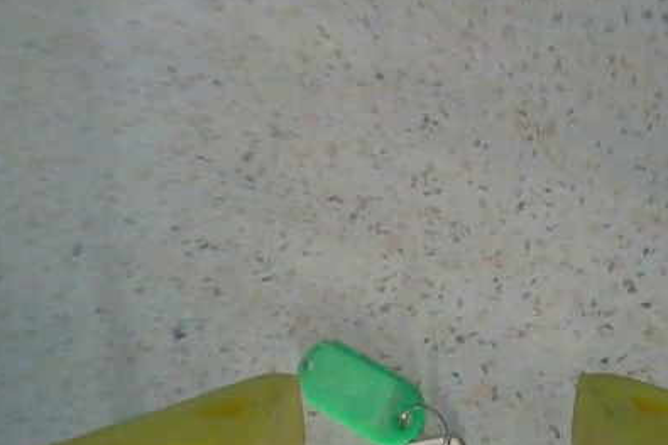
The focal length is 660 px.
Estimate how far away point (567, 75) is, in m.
0.24
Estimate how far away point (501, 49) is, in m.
0.25
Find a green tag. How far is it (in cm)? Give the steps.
Location: (361, 391)
Edges: (301, 360), (421, 429)
Size in pixels = √((421 − 301)² + (429 − 360)²) = 138 px
True size ≈ 4.9 cm
Distance from the camera = focal length × true size / size in pixels = 660 × 4.9 / 138 = 23.4 cm
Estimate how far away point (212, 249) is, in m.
0.26
